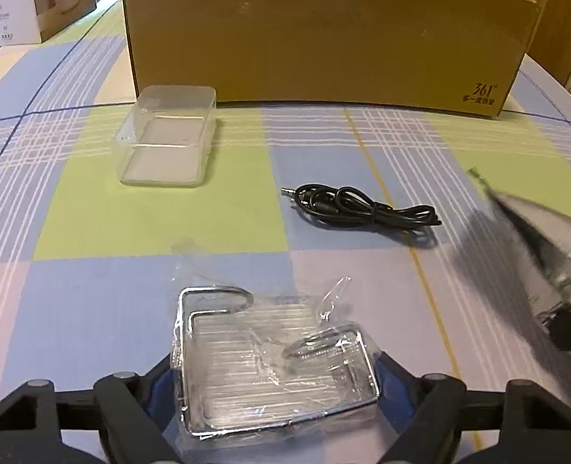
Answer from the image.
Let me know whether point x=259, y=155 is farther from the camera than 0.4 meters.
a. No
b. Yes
a
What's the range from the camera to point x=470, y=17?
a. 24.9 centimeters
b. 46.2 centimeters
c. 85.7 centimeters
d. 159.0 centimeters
a
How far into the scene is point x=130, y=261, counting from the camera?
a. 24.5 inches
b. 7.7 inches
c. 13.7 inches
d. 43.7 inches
b
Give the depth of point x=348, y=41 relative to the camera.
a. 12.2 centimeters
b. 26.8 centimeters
b
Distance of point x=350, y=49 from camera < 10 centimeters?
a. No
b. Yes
a
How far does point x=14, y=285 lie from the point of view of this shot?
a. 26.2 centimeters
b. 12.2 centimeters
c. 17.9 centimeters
c
